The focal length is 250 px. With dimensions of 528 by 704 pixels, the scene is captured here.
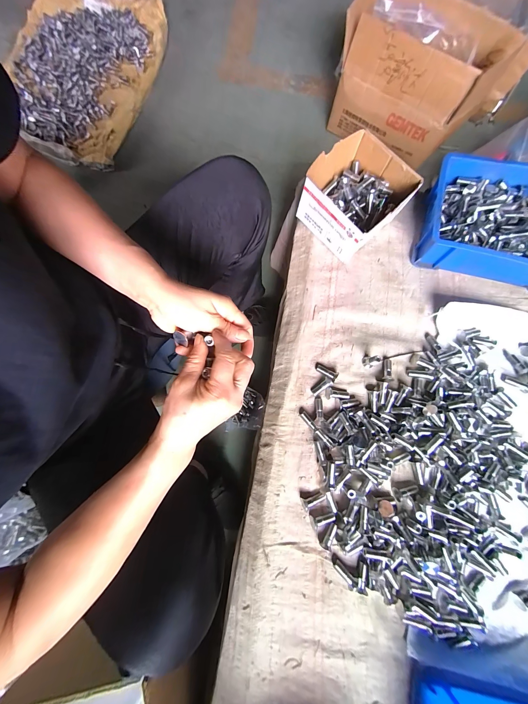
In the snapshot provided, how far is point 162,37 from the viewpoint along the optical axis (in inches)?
36.49

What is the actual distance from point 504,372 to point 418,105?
2.638ft

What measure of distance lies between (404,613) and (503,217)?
0.62 meters

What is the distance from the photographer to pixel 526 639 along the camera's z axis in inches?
14.09

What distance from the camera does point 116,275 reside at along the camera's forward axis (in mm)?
264

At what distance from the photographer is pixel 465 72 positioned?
25.57 inches

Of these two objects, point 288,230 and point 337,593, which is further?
point 288,230

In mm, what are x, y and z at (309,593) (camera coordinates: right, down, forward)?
(64, 338, 354)

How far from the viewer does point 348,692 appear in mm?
338

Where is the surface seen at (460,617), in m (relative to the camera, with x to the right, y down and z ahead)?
(0.271, 0.365, 0.348)

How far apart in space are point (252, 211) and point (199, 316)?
207 mm

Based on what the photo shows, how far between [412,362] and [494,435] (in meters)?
0.16

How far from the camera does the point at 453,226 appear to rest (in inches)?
16.95

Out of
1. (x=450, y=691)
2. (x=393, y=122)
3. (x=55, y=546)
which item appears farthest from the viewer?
(x=393, y=122)

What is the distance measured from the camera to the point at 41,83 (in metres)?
0.90

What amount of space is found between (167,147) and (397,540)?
4.044 ft

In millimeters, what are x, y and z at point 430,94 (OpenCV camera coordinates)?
(461, -714, 701)

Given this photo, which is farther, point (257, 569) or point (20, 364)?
point (257, 569)

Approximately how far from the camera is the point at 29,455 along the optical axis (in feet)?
0.64

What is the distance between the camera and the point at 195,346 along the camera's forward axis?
0.26 meters

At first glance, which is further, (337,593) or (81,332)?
(337,593)

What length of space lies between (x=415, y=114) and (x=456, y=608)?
1.14 m

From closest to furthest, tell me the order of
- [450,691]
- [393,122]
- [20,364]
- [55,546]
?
[20,364] → [55,546] → [450,691] → [393,122]
